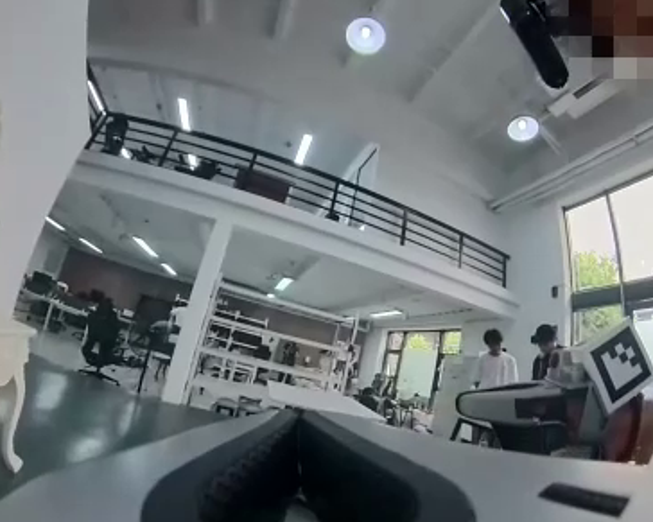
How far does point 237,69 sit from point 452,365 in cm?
651.6

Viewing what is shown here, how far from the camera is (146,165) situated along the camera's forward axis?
2889mm

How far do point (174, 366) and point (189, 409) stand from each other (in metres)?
0.524

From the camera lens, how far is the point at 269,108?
4.402 metres

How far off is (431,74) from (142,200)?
4735mm

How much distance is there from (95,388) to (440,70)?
6.332m

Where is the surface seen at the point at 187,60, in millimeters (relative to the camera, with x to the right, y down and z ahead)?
(-2119, -3253, 3467)

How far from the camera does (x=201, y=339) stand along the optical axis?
286.4 centimetres

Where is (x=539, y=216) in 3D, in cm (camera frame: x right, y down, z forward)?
(400.4, -88.6, 447.3)

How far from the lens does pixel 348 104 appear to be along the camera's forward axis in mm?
4275

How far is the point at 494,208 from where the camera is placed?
5169 millimetres

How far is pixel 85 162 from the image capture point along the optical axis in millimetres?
2636

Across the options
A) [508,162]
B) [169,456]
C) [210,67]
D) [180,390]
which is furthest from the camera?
[508,162]

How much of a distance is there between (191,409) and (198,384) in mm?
338

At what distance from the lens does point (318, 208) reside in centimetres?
386.3

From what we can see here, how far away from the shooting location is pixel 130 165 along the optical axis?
9.226 feet

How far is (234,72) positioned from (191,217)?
2.498m

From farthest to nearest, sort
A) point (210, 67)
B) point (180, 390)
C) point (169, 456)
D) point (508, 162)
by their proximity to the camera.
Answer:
1. point (508, 162)
2. point (210, 67)
3. point (180, 390)
4. point (169, 456)

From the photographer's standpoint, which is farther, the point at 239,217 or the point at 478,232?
the point at 478,232

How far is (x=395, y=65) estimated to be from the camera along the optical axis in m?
3.918

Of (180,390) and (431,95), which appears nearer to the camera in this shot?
(180,390)

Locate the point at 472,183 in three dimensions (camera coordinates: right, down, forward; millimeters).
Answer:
(2878, -1532, 5004)

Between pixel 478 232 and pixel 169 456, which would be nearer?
pixel 169 456
